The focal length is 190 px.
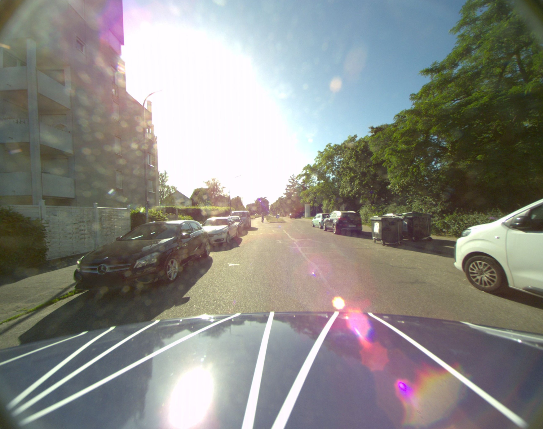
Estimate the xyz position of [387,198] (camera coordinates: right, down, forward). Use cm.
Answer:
(1098, -175, 1817)

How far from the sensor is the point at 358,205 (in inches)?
1020

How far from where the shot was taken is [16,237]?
5278 mm

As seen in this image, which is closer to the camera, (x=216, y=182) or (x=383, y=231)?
(x=383, y=231)

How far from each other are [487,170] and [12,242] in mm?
15838

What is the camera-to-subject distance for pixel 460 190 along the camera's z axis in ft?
31.4

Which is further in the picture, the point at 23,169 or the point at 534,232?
the point at 23,169

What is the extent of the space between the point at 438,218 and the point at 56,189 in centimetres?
2133

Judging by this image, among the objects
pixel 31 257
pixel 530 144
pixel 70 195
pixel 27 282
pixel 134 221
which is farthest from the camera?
pixel 70 195

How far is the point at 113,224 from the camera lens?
29.5 ft

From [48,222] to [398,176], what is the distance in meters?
15.8

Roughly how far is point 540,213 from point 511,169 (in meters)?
6.68

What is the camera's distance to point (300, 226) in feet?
69.4

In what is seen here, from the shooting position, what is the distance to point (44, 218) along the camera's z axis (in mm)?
6276

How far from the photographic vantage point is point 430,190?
33.8 ft

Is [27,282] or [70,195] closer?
[27,282]

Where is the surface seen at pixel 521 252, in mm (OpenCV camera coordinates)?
(3897, 566, 2986)

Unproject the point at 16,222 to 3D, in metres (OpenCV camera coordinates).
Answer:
(-7.23, 0.17, 5.38)

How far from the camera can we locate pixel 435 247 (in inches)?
314

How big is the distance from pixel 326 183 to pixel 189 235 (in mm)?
29745

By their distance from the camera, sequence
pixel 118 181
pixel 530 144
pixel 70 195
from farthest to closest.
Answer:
pixel 118 181 → pixel 70 195 → pixel 530 144

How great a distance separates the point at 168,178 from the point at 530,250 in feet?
203

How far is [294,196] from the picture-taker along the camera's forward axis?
7353 centimetres
